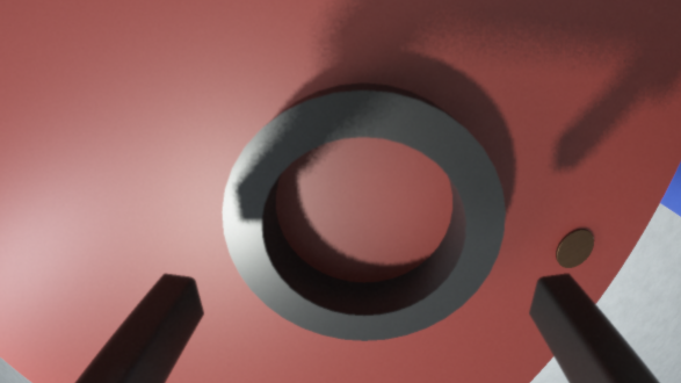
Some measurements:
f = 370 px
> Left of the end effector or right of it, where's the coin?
Right.
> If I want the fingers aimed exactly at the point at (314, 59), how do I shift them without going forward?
0.8 inches left and 2.7 inches up.
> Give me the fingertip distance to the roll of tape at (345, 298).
2.2 inches.
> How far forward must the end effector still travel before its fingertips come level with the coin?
2.2 inches.
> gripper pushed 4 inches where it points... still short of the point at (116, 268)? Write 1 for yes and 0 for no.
0
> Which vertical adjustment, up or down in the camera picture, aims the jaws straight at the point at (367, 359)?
Down.
